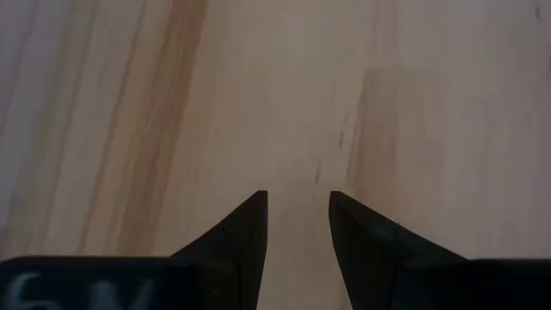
**State how much farther from the camera point (135,14) is than point (139,246).**
2.9 centimetres farther.

**Between point (142,244) and point (439,158), what's the distance?**
That's roughly 18.0 centimetres.

**Give the depth of point (443,124) relative to the camera.**
Depth: 15.4 centimetres.

**What's the z-distance of point (291,223) from the camera?**
About 15.8 centimetres from the camera.

**What distance separates point (139,246) from point (291,223)?**
About 9.5 centimetres apart.

**Give me the direct distance from point (135,14) to point (443,124).**
Best guess: 21.7 centimetres.

**For this image, determine the depth of point (508,54).**
15.4 centimetres from the camera.

